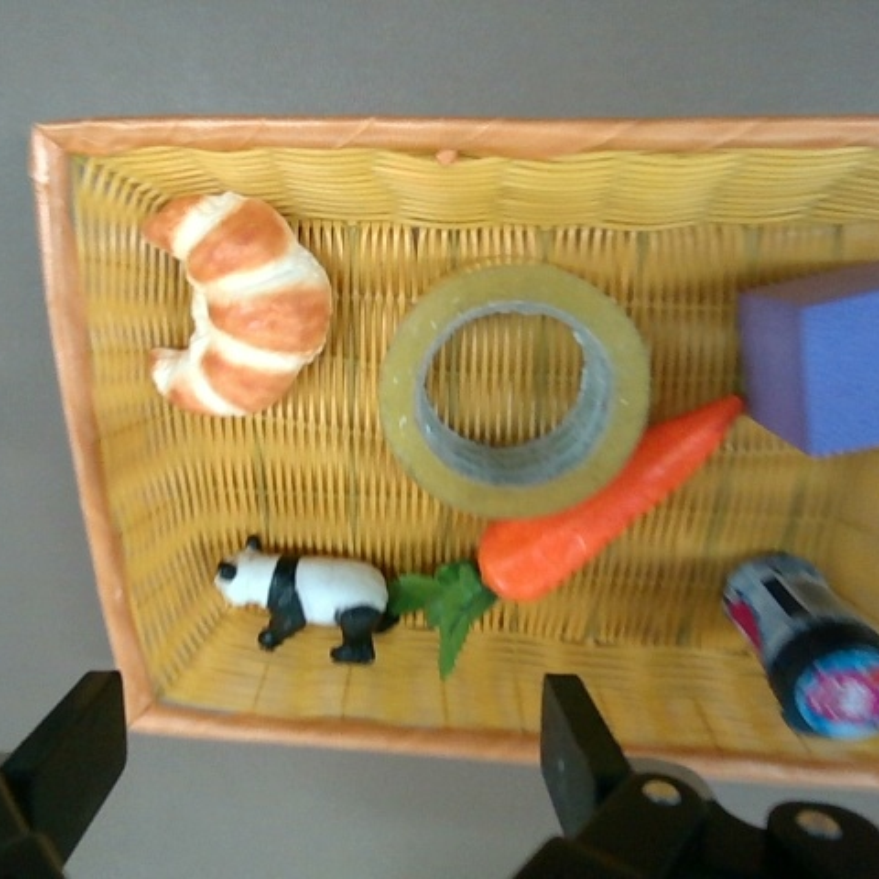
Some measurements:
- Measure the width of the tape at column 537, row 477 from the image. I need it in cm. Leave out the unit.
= 11.1
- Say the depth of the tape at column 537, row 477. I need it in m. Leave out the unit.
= 0.316
